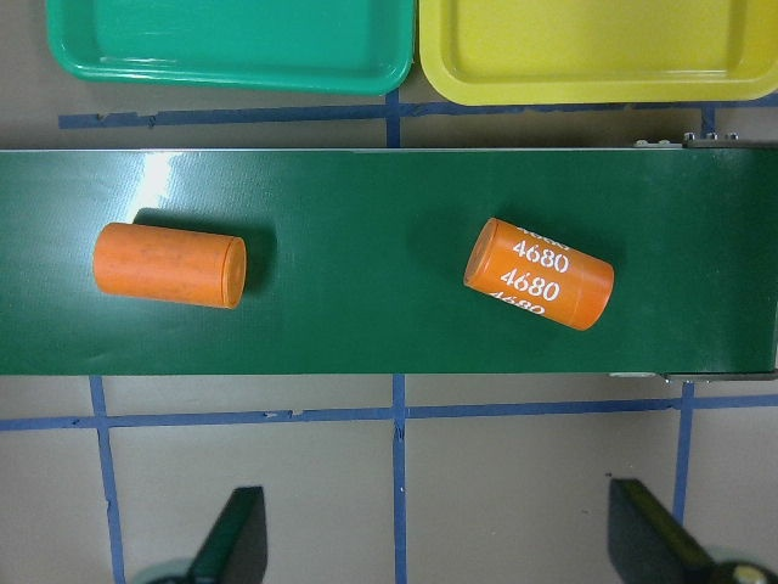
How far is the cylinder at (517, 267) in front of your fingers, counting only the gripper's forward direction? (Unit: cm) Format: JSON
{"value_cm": 18.5}
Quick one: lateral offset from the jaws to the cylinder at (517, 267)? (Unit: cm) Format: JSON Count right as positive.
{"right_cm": 6.3}
